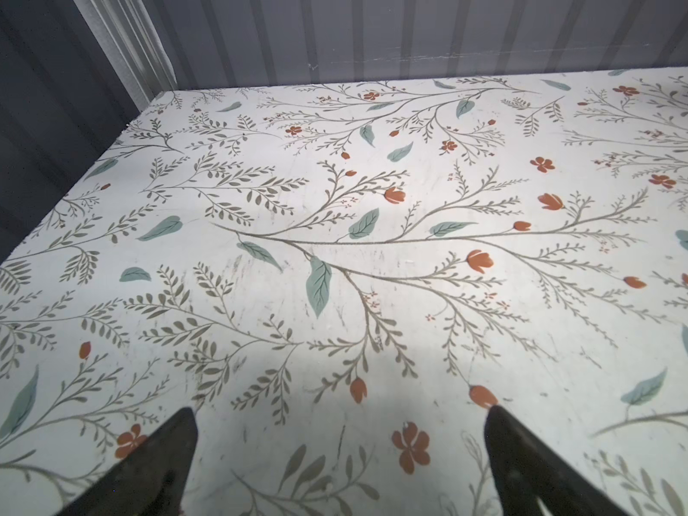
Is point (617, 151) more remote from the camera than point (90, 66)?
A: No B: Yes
A: No
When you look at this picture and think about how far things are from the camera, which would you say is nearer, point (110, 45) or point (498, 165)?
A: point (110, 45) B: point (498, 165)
B: point (498, 165)
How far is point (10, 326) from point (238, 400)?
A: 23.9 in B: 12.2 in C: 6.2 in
C: 6.2 in
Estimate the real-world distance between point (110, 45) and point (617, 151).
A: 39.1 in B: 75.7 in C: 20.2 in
C: 20.2 in
